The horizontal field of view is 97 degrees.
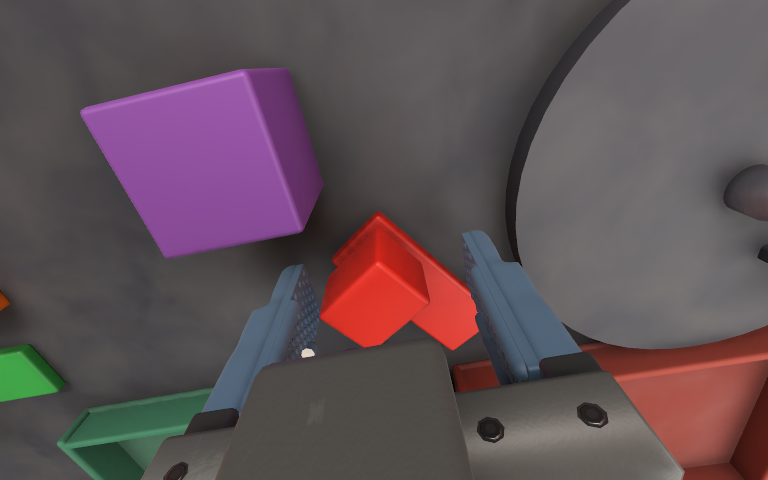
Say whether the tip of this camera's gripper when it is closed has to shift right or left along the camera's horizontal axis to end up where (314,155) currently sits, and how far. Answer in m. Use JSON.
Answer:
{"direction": "left", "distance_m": 0.032}

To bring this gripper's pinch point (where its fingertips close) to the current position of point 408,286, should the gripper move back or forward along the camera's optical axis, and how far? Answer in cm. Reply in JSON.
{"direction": "back", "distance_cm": 3.3}

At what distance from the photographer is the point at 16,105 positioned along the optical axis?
0.454 feet

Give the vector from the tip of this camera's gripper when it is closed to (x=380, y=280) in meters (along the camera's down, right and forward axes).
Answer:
(-0.001, -0.003, -0.035)

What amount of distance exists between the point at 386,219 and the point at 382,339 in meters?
0.055

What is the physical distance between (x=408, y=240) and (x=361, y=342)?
0.174 ft

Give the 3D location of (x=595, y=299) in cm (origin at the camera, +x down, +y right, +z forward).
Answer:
(3.0, 10.6, 17.0)

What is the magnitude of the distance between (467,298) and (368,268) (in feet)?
0.254

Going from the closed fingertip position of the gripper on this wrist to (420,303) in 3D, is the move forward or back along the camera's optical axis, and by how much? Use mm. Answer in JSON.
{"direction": "back", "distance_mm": 30}

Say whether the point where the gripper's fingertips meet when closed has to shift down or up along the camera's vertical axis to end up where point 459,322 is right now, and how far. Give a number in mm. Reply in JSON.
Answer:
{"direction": "down", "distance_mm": 29}

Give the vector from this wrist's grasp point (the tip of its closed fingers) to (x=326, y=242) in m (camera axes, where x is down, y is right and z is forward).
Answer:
(-0.014, -0.030, 0.012)

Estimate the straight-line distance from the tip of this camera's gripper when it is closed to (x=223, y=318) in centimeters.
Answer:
10.2

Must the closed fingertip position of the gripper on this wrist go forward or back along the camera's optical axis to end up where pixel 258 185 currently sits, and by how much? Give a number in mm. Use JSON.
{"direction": "back", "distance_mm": 53}

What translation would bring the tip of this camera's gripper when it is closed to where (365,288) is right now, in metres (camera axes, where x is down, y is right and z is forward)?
(0.002, -0.008, -0.034)

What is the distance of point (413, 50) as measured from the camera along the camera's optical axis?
0.132 meters

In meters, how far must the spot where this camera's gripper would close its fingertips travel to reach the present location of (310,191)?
0.053

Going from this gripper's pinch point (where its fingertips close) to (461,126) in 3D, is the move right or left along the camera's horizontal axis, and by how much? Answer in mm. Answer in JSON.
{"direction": "right", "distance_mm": 32}

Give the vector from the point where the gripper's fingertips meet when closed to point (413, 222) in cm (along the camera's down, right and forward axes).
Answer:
(-2.4, 1.3, 0.8)

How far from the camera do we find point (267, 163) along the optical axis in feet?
0.331

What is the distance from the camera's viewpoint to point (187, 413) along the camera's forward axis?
20.3cm
